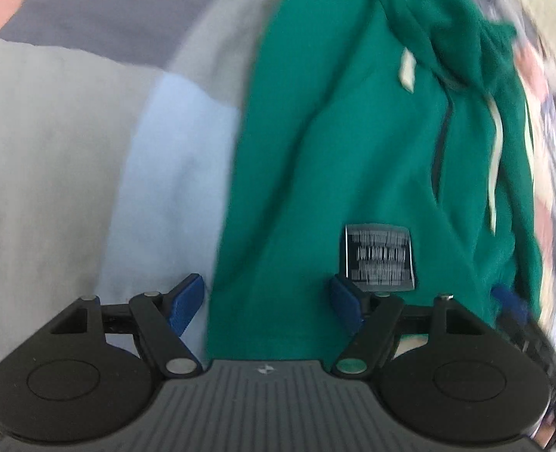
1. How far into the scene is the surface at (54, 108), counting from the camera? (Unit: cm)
13
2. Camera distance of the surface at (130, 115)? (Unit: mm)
155
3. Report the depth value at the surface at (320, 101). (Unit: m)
0.20
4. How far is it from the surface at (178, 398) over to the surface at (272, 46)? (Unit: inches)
9
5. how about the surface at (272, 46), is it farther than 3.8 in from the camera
Yes
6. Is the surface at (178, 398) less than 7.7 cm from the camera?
Yes
